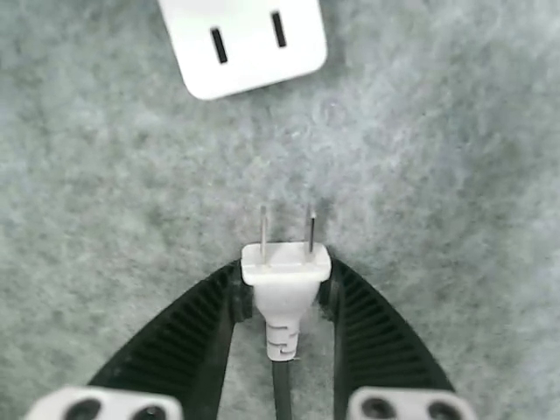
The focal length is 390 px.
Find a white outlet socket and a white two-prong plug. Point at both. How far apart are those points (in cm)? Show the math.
White outlet socket: pixel (246, 36), depth ≈ 7.7 cm
White two-prong plug: pixel (284, 267), depth ≈ 10.7 cm
Offset across the image ≈ 5.0 cm
Depth offset = 10.7 - 7.7 = 3.0 cm
Distance = √(offset across the image² + depth offset²) = √(5.0² + 3.0²) = 5.8 cm
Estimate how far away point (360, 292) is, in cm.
10.5
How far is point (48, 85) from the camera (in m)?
0.095
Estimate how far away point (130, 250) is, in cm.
11.3
